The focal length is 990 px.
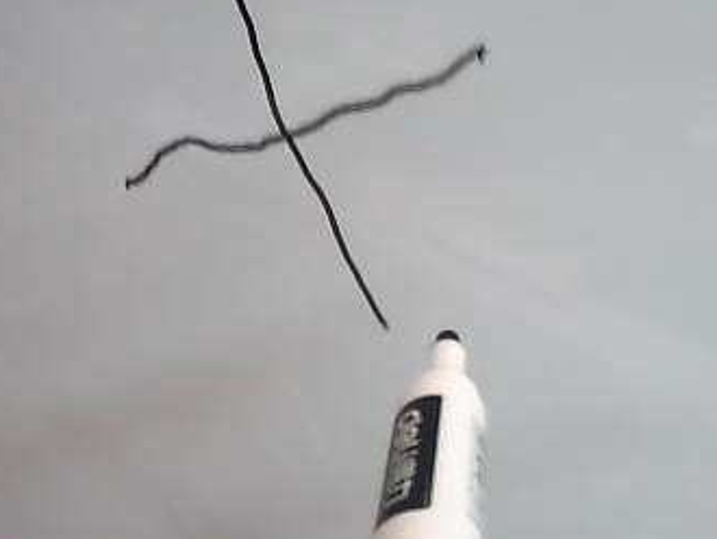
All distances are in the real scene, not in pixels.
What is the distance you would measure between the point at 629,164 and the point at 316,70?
0.10 m

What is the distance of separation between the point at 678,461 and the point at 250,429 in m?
0.15

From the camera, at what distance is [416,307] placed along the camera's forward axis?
0.31 metres

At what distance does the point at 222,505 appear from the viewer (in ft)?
1.23

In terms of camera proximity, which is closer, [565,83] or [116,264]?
[565,83]

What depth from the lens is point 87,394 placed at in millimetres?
390

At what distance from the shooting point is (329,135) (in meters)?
0.31

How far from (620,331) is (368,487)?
0.11 meters

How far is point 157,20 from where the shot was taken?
329 millimetres

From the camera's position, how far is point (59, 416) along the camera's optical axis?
40.0 centimetres

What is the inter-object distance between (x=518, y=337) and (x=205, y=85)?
12.8 centimetres

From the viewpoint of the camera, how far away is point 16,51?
35.8 centimetres

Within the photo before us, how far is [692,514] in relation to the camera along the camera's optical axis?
0.28 metres

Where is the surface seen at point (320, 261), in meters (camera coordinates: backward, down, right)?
(-0.325, -0.002, -0.012)

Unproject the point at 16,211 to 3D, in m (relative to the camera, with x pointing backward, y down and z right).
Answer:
(-0.379, -0.020, -0.122)

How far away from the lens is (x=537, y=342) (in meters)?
0.29

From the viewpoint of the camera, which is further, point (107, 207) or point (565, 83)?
point (107, 207)

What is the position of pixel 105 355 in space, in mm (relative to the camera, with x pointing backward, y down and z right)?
(-380, 32, -93)

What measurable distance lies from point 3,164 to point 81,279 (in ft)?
0.16

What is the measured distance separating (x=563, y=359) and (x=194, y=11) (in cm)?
15.7
